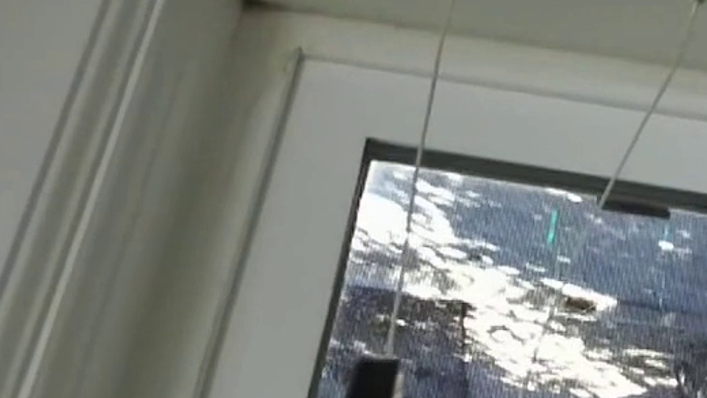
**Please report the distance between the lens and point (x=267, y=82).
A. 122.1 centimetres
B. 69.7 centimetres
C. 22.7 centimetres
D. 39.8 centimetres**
D.

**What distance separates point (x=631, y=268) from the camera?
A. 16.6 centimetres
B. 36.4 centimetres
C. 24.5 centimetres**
B.

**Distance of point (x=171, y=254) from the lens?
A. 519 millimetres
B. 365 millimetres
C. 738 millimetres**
B.

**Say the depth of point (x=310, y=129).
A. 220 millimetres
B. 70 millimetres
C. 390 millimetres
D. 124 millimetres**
C.

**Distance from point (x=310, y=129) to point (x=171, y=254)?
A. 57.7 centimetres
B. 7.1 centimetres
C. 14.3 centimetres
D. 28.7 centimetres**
B.

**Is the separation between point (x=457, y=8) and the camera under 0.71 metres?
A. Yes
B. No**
A.

